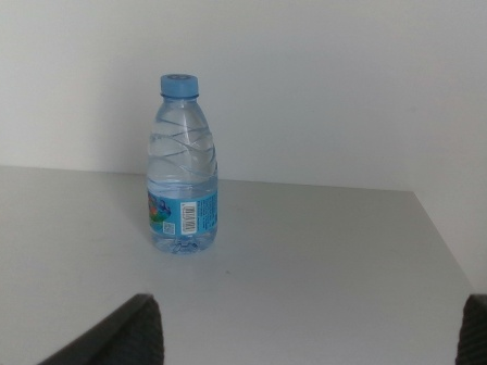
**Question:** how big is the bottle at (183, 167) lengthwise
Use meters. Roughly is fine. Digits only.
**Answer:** 0.17

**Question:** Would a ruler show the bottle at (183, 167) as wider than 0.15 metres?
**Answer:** no

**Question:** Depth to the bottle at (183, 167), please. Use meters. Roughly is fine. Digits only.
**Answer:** 0.46

